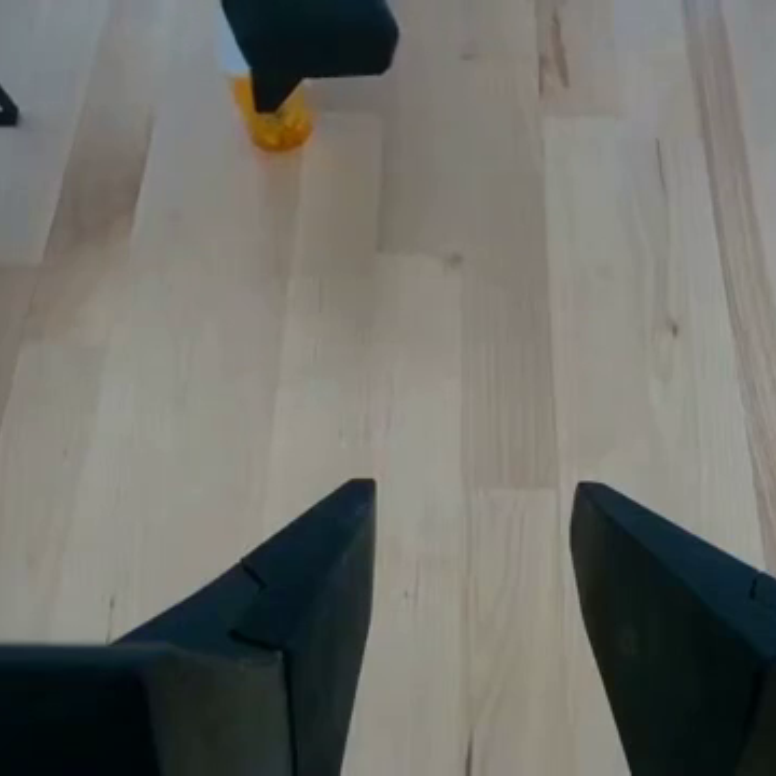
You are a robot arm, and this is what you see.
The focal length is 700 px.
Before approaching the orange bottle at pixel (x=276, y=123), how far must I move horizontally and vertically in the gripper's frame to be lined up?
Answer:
You'd move 0.089 metres to the left and 0.065 metres up.
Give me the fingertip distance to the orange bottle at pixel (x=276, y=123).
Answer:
Around 0.343 metres, I'd say.
